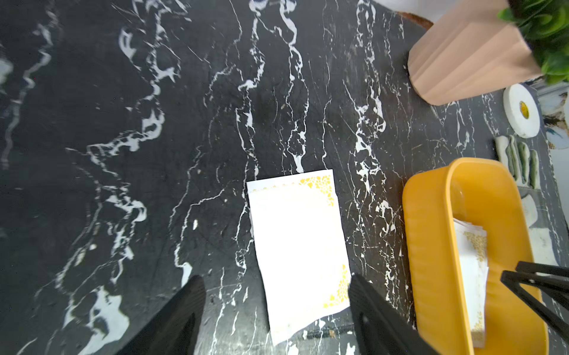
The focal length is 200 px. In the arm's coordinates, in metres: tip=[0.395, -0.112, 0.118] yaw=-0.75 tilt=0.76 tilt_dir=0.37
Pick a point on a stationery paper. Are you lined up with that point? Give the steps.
Stationery paper: at (295, 211)
Where the gripper would land if lowered straight down: (237, 252)
Error right in the image ≈ 0.059 m
Error up in the image ≈ 0.035 m
Image right, in the arm's axes = (cos(yaw), sin(yaw)) = (cos(-0.75), sin(-0.75)) = (0.732, -0.682)
Image up, in the arm's axes = (-sin(yaw), cos(yaw)) = (0.682, 0.732)
Move = error right × image right + error up × image up = 0.059 × (0.732, -0.682) + 0.035 × (0.682, 0.732) = (0.067, -0.015) m
New position = tip + move = (0.395, -0.112) + (0.067, -0.015) = (0.462, -0.127) m
Distance to move = √(0.067² + (-0.015)²) = 0.069 m
Lined up (within 0.02 m)? 0.069 ≥ 0.02, so no
